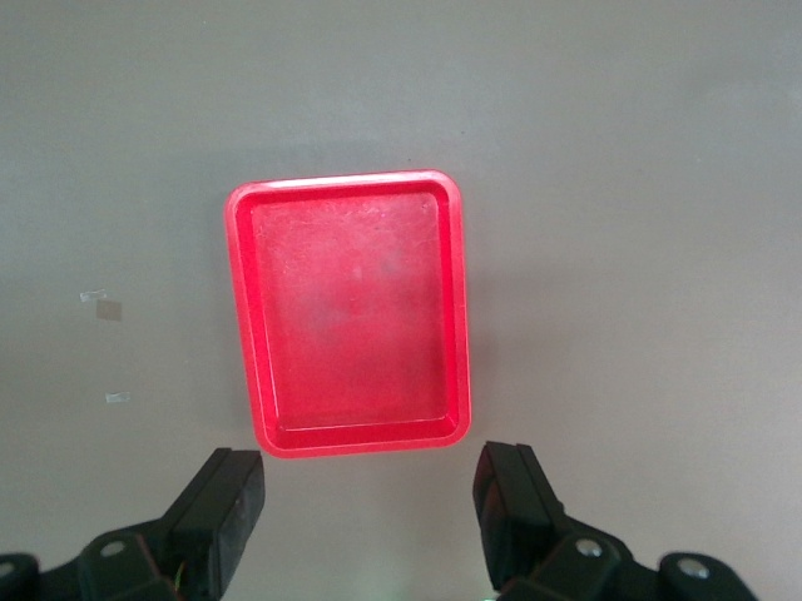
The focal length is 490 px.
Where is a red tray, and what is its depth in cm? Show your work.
Position in the image: (348, 263)
Opposite edges: (340, 177), (360, 452)
Apparent size = √((360 − 340)² + (452 − 177)²) = 276 px
Real size ≈ 33.0 cm
Depth = focal length × real size ÷ apparent size = 490 × 33.0 ÷ 276 = 58.6 cm
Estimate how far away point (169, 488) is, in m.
0.634
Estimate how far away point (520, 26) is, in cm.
53.2
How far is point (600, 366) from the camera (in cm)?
61.4
